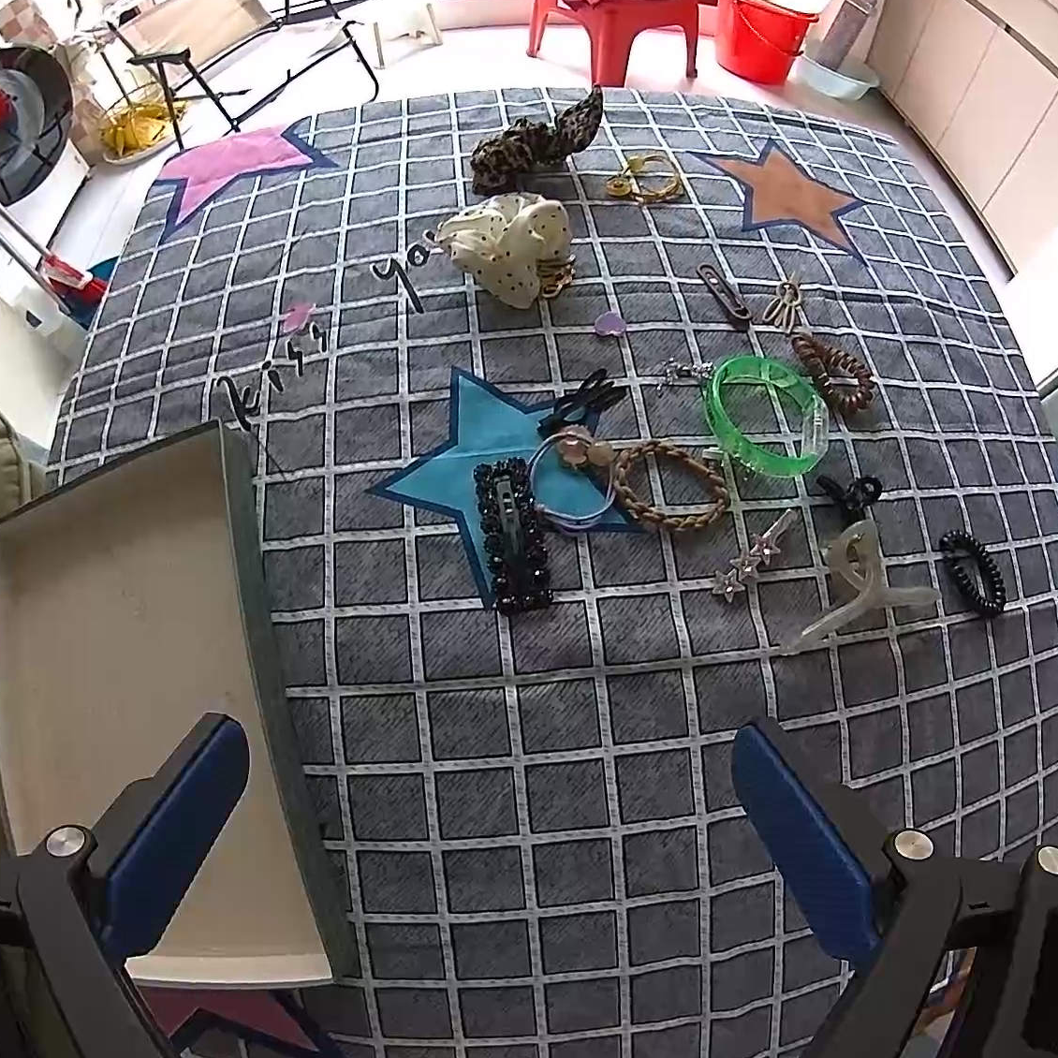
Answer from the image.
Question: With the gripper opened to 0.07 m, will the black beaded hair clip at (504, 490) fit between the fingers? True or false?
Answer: true

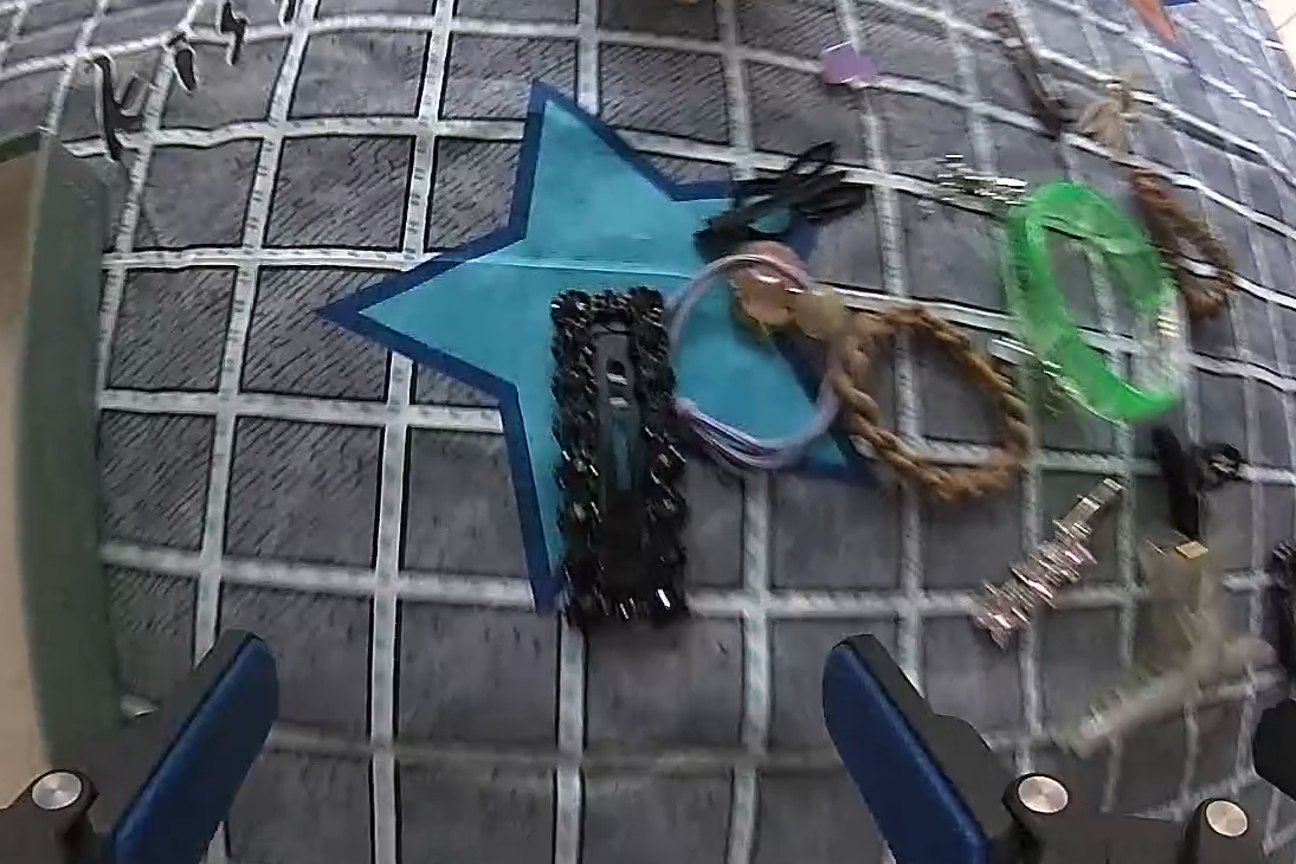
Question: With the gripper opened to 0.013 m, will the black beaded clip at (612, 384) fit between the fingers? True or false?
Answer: false

